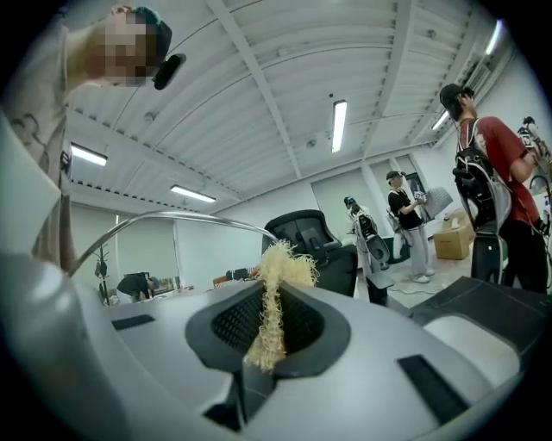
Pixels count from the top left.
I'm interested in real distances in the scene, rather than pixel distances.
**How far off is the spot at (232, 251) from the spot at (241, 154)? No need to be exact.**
2.8 metres

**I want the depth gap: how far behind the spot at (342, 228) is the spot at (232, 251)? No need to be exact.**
Close to 0.6 metres.

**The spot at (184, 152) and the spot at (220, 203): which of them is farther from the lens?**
I'd go with the spot at (220, 203).

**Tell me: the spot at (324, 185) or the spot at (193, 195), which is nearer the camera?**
That would be the spot at (193, 195).

